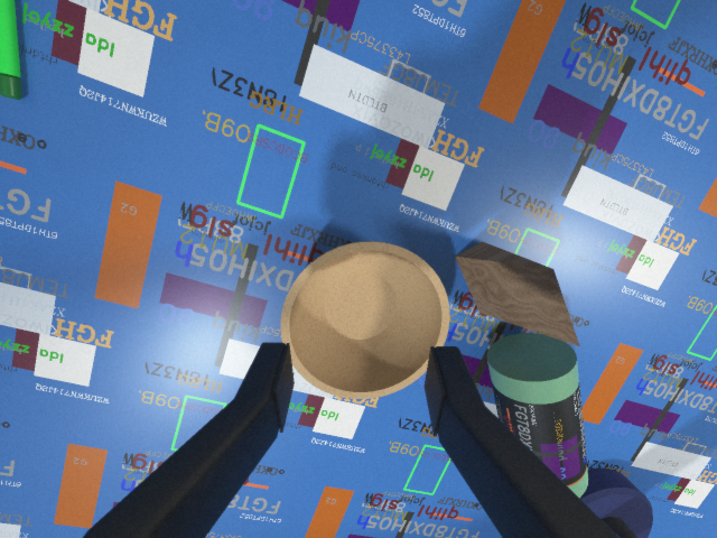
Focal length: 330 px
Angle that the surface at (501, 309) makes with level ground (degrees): 73
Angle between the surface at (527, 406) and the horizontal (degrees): 41
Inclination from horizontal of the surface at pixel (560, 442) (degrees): 5
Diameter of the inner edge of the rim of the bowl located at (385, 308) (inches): 3
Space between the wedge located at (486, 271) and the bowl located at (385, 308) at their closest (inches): 1
